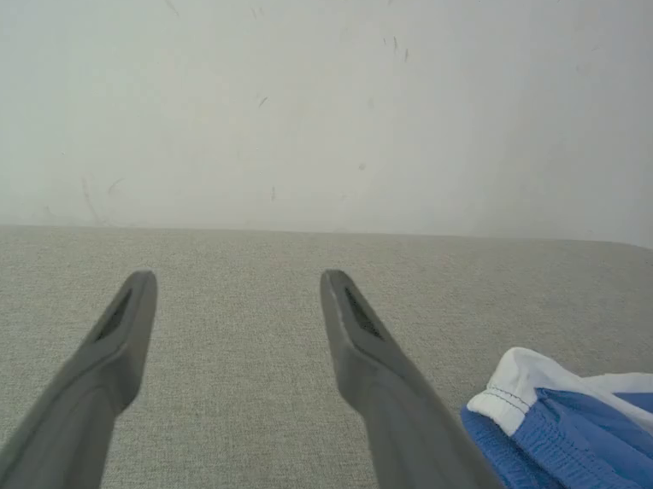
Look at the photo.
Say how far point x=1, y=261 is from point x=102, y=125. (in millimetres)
My estimate is 249 mm.
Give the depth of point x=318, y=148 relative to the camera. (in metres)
The depth is 0.602 m.
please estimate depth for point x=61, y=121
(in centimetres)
Approximately 49.8 cm.
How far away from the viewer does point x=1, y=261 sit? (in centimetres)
I'd estimate 33.5 cm.
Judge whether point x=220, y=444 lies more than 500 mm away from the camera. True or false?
false
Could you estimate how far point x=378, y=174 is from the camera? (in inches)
Looks like 25.4 in.
